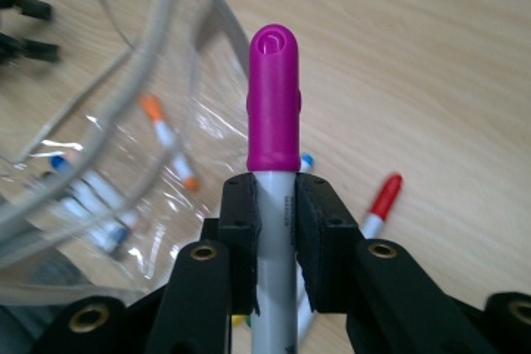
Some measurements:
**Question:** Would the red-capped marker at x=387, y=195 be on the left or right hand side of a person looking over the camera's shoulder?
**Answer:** right

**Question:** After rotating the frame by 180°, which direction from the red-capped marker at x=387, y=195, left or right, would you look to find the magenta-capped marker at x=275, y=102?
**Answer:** right

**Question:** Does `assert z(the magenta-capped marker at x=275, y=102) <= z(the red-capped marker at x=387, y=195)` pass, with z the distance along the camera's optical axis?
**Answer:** yes

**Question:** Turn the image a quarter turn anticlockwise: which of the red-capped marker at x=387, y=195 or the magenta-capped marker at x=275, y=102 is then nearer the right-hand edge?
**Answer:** the red-capped marker

